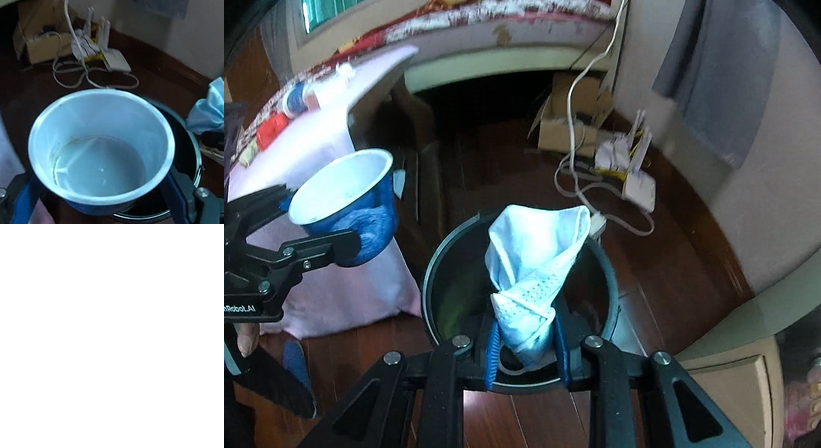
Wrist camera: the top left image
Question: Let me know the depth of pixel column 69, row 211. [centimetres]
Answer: 41.5

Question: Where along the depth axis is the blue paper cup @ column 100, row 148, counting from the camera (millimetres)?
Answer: 135

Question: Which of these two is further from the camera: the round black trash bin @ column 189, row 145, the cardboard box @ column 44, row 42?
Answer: cardboard box

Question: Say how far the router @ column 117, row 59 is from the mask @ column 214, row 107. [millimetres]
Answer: 659

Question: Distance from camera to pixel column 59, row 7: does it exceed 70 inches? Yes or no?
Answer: no

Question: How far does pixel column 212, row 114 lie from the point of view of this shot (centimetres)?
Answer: 16.0

